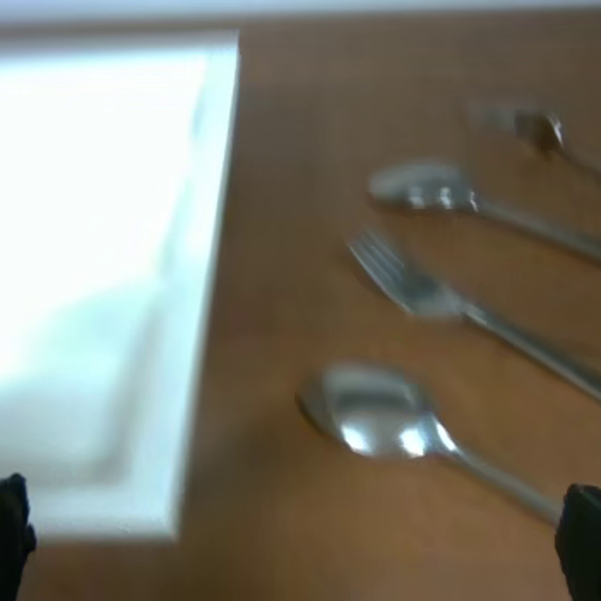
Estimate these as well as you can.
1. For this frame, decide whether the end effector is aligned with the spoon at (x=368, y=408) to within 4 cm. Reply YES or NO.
NO.
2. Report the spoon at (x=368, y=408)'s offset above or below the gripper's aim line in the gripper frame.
Down: 7.6 cm.
